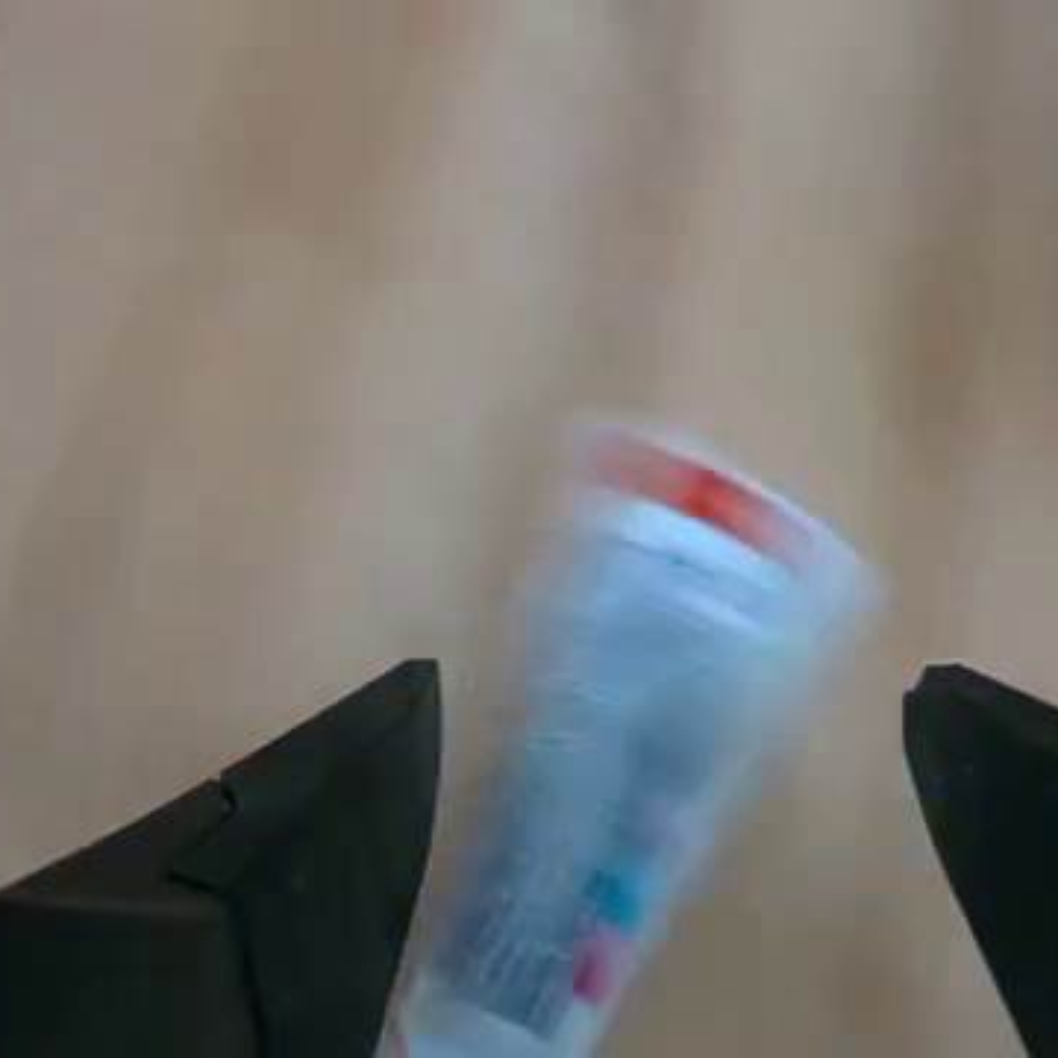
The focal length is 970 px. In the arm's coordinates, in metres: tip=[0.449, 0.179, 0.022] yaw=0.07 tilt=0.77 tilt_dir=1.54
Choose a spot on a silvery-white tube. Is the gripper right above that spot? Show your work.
Silvery-white tube: pixel (627, 747)
Spot straight below the gripper: (658, 720)
Error right in the picture ≈ -0.003 m
Error up in the picture ≈ -0.004 m
Picture right, in the arm's axes = (cos(yaw), sin(yaw)) = (cos(0.07), sin(0.07)) = (0.998, 0.070)
Picture up, in the arm's axes = (-sin(yaw), cos(yaw)) = (-0.070, 0.998)
Move = error right × picture right + error up × picture up = -0.003 × (0.998, 0.070) + (-0.004) × (-0.070, 0.998) = (-0.003, -0.004) m
Target = tip + move = (0.449, 0.179) + (-0.003, -0.004) = (0.446, 0.175) m
Distance to move = √((-0.003)² + (-0.004)²) = 0.005 m
Lined up (within 0.02 m)? 0.005 < 0.02, so yes
